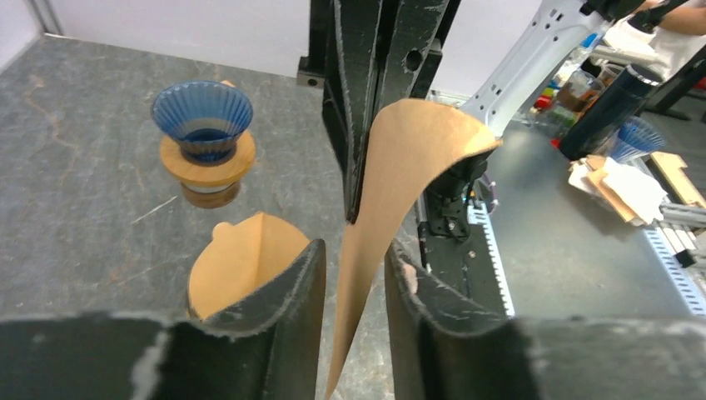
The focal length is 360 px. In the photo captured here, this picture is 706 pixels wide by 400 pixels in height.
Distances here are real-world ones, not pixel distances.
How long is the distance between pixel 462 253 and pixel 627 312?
28.3 cm

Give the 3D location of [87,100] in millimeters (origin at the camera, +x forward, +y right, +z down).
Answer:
(596, -453, -168)

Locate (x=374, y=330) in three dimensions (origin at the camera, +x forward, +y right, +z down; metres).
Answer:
(0.466, 0.020, 0.167)

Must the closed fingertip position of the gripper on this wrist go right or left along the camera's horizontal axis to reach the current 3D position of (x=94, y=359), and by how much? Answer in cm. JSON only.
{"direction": "left", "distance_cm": 2.1}

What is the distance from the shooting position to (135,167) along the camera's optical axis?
1.763 feet

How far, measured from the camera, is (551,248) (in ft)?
2.034

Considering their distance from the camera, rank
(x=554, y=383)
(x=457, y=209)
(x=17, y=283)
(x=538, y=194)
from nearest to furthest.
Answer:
1. (x=554, y=383)
2. (x=17, y=283)
3. (x=457, y=209)
4. (x=538, y=194)

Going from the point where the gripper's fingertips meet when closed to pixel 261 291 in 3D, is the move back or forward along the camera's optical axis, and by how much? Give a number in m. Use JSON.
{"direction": "back", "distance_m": 0.057}

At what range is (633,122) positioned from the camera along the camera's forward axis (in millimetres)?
762

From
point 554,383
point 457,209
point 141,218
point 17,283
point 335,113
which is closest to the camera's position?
point 554,383

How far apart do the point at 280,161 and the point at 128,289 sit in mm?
288

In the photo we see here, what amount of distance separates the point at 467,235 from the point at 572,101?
45.8 cm

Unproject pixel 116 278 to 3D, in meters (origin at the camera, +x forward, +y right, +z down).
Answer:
(0.434, -0.294, 0.095)

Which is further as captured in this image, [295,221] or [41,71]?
[41,71]

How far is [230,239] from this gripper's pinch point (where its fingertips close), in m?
0.188

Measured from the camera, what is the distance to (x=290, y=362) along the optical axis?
66mm

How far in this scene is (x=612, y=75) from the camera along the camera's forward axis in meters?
0.858

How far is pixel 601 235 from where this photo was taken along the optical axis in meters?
0.670

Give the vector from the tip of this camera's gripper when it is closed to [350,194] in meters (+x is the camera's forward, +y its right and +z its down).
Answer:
(0.029, -0.002, -0.022)

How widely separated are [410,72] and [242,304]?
0.130 m

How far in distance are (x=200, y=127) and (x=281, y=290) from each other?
0.372 metres

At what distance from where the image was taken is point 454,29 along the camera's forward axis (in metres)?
0.735

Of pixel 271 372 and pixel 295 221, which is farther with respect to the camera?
pixel 295 221

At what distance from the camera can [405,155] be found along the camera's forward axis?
122 millimetres

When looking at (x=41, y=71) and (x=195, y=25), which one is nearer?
(x=41, y=71)

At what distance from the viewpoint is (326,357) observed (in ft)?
1.417

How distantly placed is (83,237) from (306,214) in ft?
0.952
